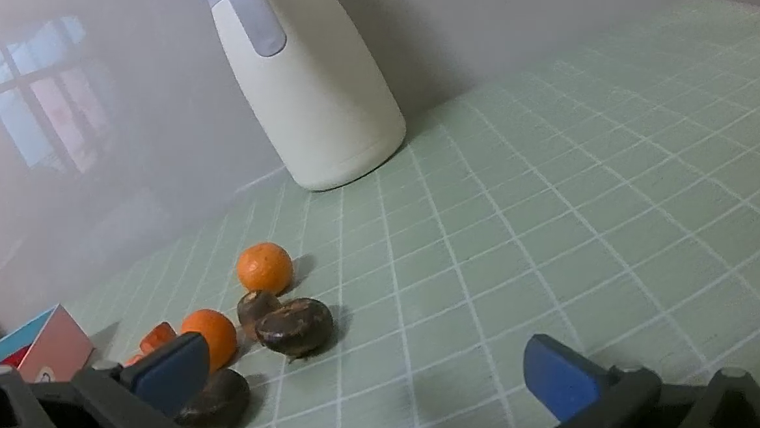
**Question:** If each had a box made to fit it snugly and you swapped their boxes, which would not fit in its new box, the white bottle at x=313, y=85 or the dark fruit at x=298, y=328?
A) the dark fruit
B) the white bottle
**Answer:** B

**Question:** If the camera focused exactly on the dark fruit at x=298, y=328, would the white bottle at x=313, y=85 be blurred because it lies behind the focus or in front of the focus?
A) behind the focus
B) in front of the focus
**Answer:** A

